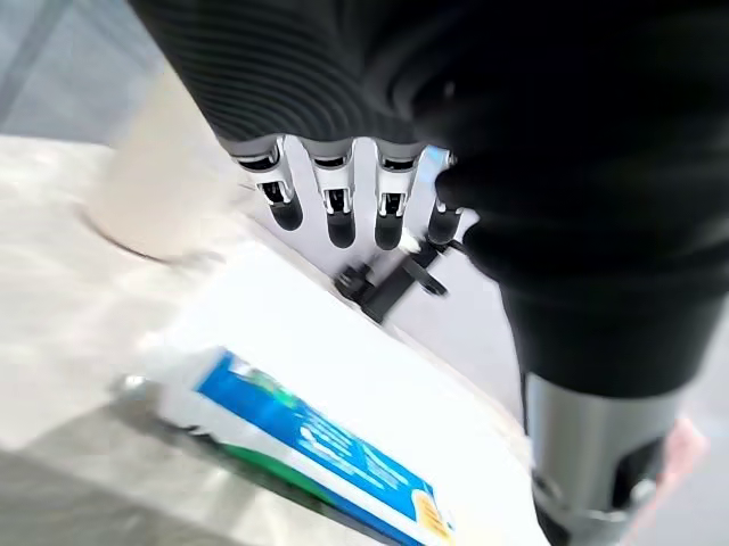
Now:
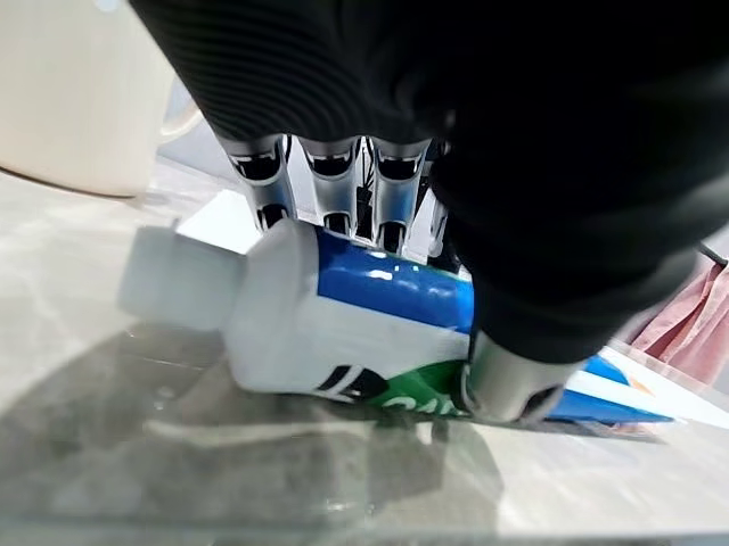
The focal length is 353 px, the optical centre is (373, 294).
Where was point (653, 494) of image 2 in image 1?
out of view
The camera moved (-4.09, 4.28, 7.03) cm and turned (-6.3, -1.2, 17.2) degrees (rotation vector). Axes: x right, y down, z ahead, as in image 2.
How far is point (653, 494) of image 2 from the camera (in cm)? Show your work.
In image 1: out of view, so can't triangulate
Estimated depth ~ 15.6 cm
